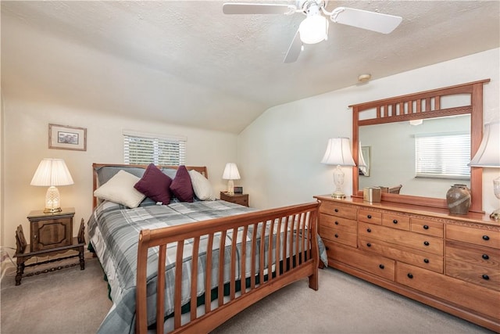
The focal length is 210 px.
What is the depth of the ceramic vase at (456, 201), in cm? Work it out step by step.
Edges: (458, 184), (458, 214)
Physical size ~ 26.5 cm
Apparent size = 214 - 184 = 30 px
Distance from the camera = focal length * physical size / apparent size = 210 * 26.5 / 30 = 185.5 cm
